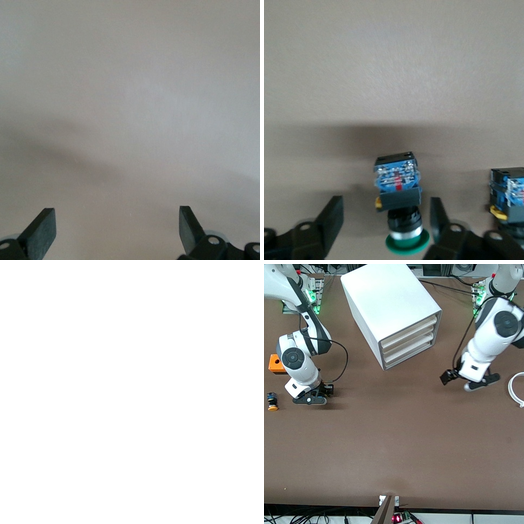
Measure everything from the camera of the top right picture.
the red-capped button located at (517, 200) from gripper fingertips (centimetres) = 11
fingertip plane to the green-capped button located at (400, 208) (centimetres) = 1
